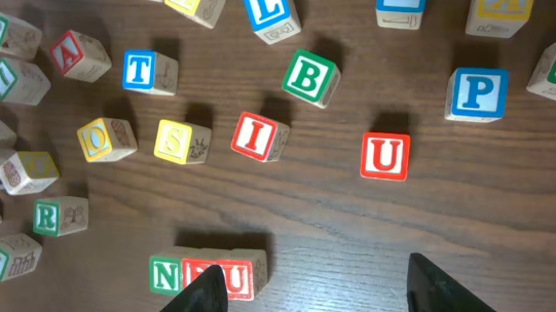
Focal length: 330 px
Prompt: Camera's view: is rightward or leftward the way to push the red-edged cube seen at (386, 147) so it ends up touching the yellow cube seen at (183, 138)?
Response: leftward

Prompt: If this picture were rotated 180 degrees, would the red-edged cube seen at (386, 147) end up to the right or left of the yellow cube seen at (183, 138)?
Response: left

